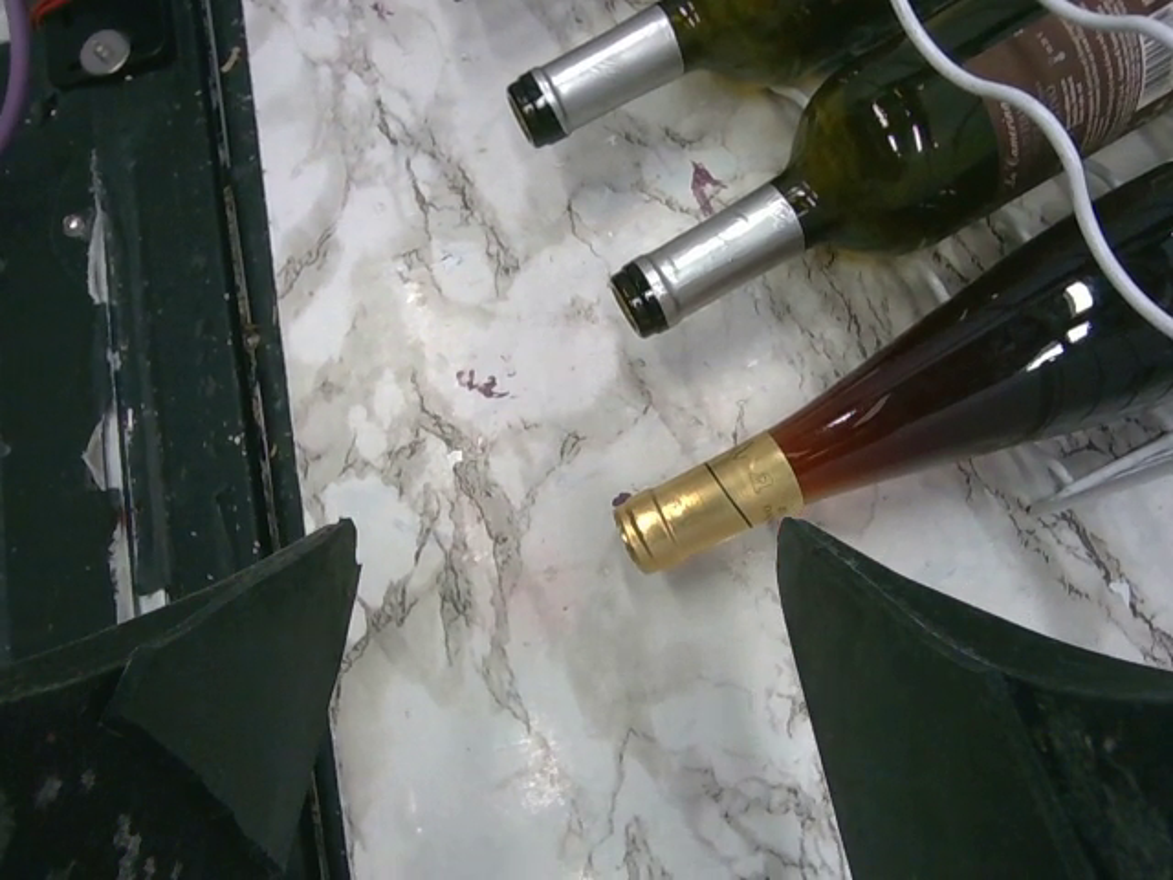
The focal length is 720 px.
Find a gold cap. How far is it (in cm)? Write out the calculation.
Pixel: (746, 486)
Edge pixels: (623, 541), (791, 468)
Apparent size = √((791 − 623)² + (541 − 468)²) = 183 px
Real size ≈ 6.2 cm
Depth = focal length × real size ÷ apparent size = 720 × 6.2 ÷ 183 = 24.4 cm
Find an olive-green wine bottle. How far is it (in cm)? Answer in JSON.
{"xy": [756, 41], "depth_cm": 28.0}
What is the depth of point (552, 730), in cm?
28.1
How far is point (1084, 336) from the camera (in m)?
0.220
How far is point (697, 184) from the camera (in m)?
0.326
